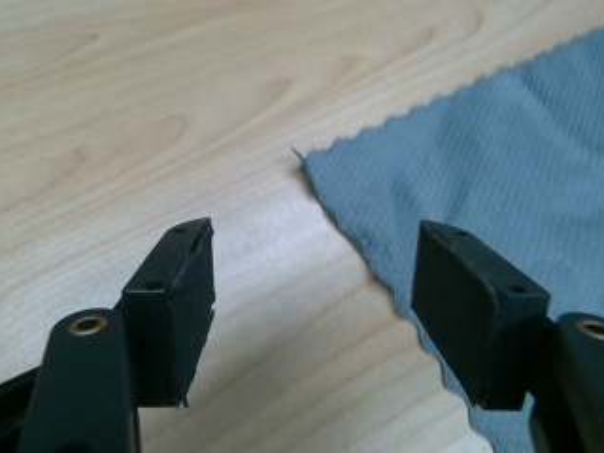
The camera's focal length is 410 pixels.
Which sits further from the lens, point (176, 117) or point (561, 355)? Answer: point (176, 117)
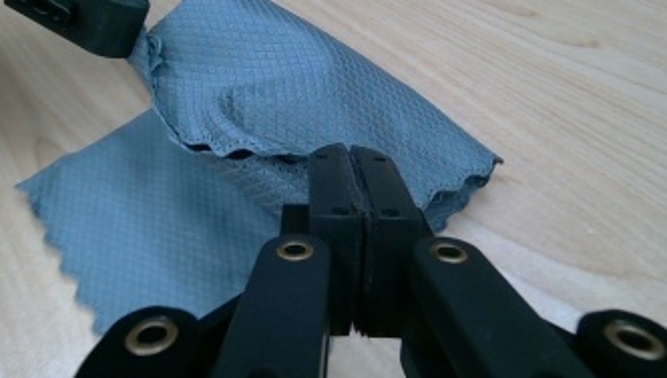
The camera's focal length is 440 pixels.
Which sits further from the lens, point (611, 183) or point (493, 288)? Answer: point (611, 183)
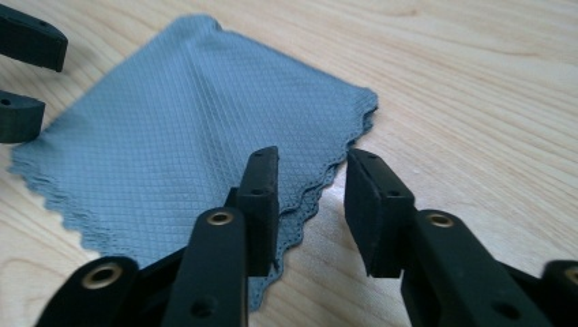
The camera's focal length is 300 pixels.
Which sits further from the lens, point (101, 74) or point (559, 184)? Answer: point (101, 74)
